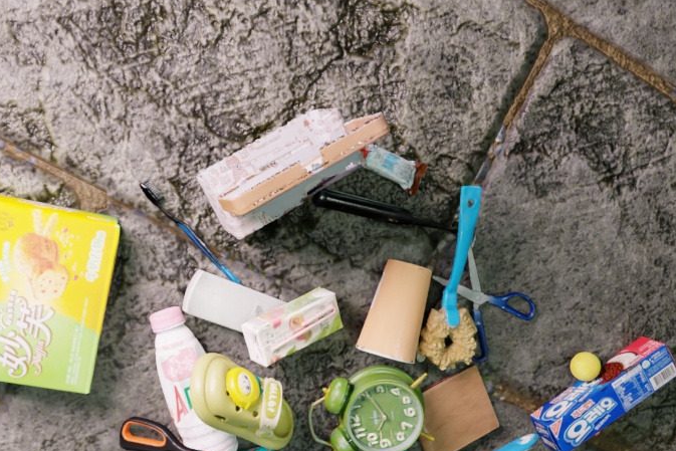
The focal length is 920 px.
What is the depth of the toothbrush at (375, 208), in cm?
117.9
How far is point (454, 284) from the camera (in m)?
1.14
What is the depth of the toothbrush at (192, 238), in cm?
113.2
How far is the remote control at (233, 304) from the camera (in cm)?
114.4
